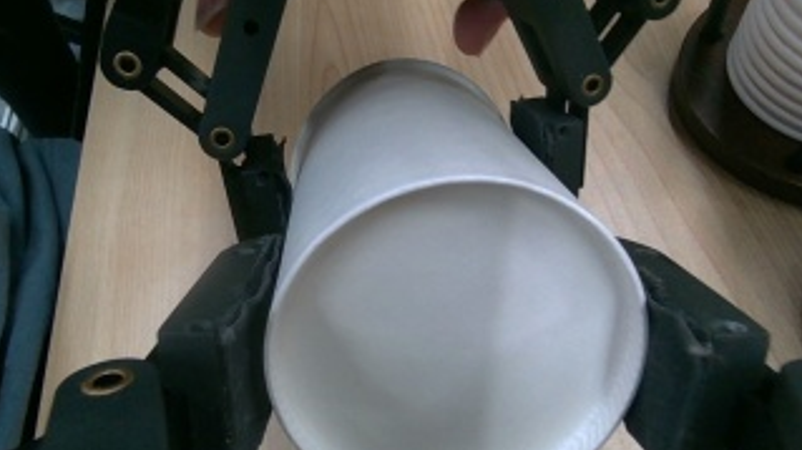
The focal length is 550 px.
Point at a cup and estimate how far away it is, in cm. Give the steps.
Position in the image: (456, 330)
Edges: (285, 429), (559, 184)
Size in the image = √((559 − 285)² + (429 − 184)²) = 368 px
Actual size ≈ 5.1 cm
Distance from the camera = focal length × actual size ÷ size in the image = 550 × 5.1 ÷ 368 = 7.6 cm
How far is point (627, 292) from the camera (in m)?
0.077
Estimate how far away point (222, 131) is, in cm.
11.6
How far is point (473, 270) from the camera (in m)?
0.075
